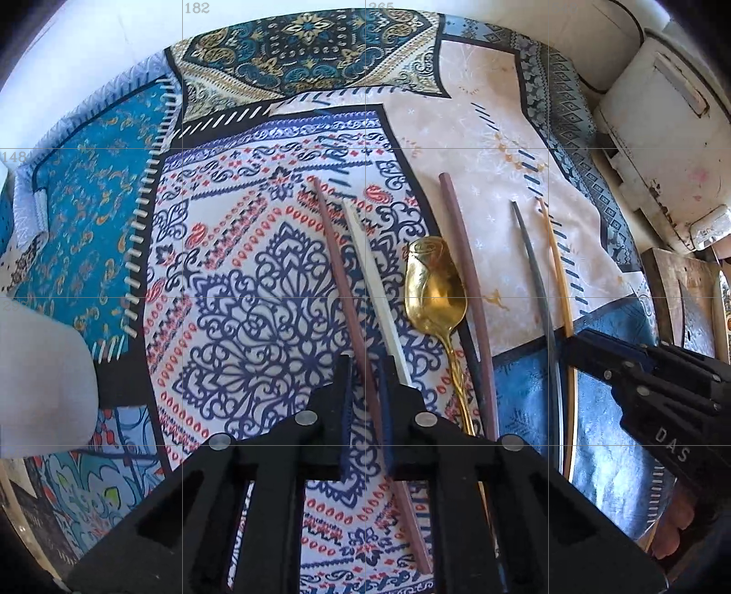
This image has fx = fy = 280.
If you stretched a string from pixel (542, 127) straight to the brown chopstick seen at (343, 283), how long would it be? 10.8 inches
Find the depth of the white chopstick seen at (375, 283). 5.3 inches
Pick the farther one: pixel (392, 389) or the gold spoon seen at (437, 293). the gold spoon seen at (437, 293)
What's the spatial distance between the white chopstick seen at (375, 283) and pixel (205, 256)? 3.6 inches
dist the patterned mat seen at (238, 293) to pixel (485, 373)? 5.2 inches
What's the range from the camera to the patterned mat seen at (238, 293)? 5.2 inches
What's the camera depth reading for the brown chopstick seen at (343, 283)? 5.4 inches
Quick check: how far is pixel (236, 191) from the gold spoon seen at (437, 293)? 5.1 inches
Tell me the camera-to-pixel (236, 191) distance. 5.8 inches
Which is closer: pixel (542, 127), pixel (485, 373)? pixel (485, 373)
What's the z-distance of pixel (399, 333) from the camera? 5.3 inches
